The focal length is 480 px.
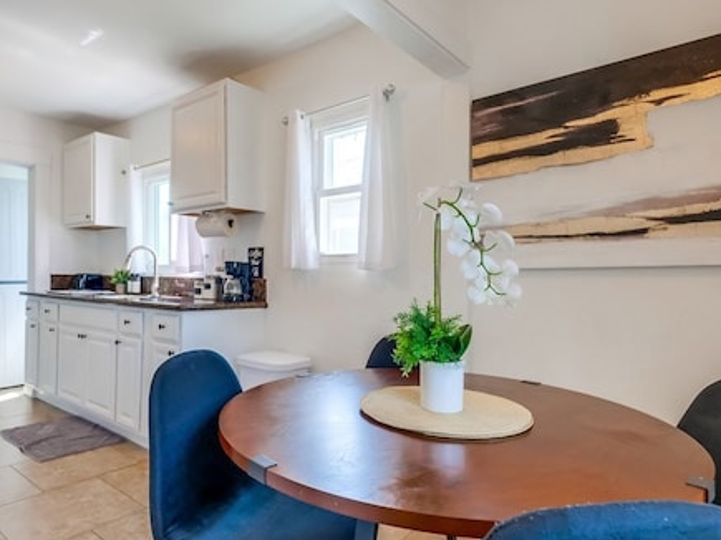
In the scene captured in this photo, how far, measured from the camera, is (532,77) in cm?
223

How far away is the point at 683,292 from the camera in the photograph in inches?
74.4

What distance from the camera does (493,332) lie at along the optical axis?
233 centimetres

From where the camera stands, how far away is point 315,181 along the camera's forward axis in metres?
3.07

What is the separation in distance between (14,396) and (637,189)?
503 cm

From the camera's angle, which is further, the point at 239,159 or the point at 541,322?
the point at 239,159

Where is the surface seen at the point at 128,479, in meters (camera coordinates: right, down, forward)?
(-1.31, 1.18, 2.57)

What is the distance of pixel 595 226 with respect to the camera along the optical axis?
2037 millimetres

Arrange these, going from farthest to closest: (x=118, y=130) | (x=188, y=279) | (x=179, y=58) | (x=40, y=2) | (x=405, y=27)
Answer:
(x=118, y=130)
(x=188, y=279)
(x=179, y=58)
(x=40, y=2)
(x=405, y=27)

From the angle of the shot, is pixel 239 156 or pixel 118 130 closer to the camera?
pixel 239 156

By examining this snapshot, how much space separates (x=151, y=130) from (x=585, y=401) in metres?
4.05

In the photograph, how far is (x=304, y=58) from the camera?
10.2ft

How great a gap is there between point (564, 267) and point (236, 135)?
2170mm

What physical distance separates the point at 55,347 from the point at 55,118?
222cm

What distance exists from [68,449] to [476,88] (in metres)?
3.23

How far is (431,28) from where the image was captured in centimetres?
212

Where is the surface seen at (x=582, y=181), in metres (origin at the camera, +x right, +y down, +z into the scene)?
(0.90, -0.36, 2.07)

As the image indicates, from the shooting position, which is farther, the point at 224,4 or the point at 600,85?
the point at 224,4

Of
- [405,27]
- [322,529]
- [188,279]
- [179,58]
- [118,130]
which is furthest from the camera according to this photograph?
[118,130]

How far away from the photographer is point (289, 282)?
316 centimetres

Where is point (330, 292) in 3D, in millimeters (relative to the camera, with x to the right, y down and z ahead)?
(-194, 139, 2951)

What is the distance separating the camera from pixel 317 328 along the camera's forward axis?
9.83ft

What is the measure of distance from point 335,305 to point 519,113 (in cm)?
144
